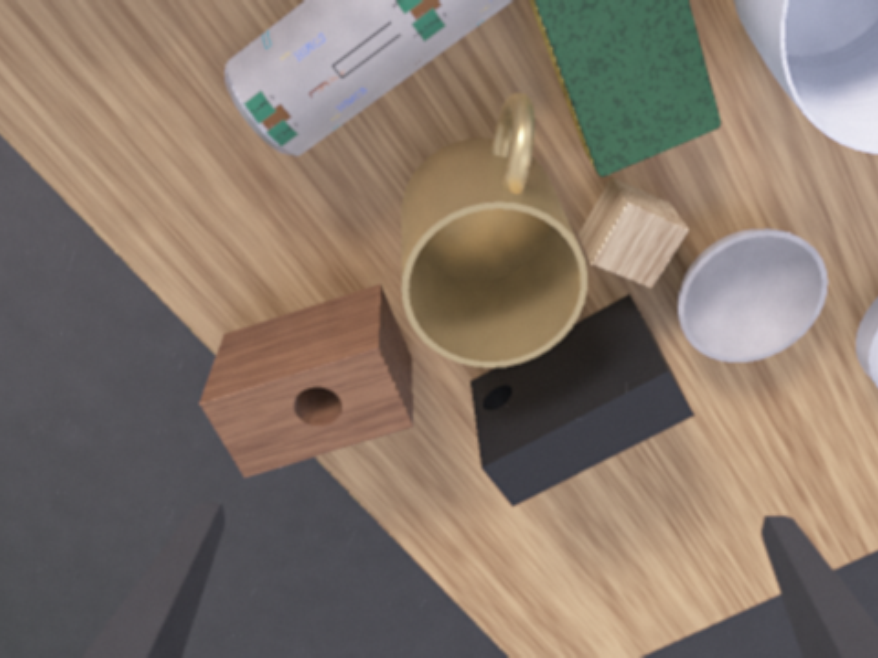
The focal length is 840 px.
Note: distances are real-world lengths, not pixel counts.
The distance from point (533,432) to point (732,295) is 0.15 m.
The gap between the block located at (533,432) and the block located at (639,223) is 0.02 m.
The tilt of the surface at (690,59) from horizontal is 0 deg.
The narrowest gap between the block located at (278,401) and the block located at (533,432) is 0.04 m.
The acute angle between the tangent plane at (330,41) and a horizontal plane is 21 deg.
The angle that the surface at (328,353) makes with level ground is 89 deg.
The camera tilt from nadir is 31 deg.
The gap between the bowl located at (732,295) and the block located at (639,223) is 0.02 m.
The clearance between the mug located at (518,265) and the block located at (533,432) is 0.05 m.
